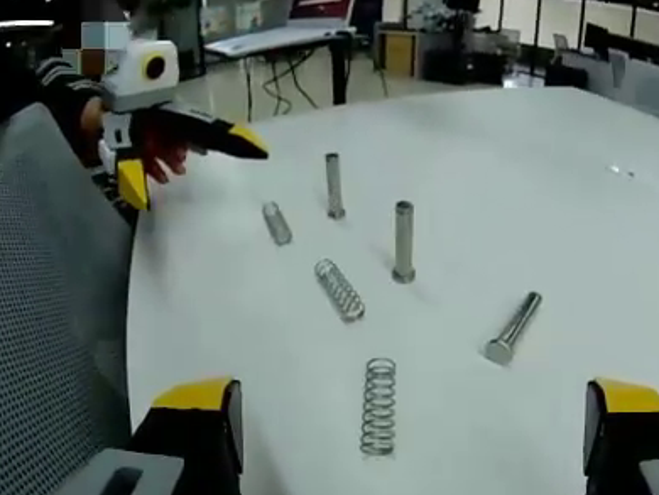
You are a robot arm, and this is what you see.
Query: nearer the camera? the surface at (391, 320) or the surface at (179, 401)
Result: surface at (179, 401)
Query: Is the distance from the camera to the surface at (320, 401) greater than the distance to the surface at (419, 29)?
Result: Nope
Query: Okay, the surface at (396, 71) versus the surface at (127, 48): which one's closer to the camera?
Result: surface at (127, 48)
